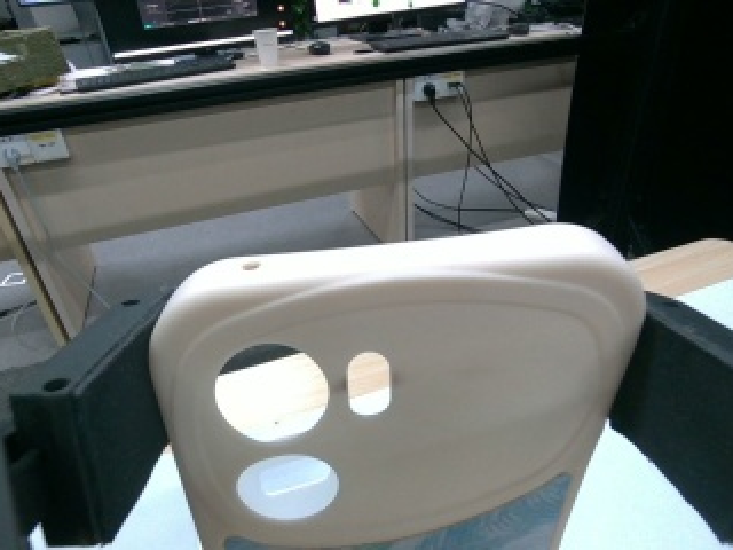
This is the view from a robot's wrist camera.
range to the spot at (x=26, y=503):
6.0 cm.
farther object (the spot at (x=658, y=186) | the spot at (x=372, y=425)):
The spot at (x=658, y=186).
the spot at (x=555, y=49) vs the spot at (x=635, y=301) nearer:
The spot at (x=635, y=301).
lens-to-cream phone case @ (x=404, y=388) distance:
8.1 cm.
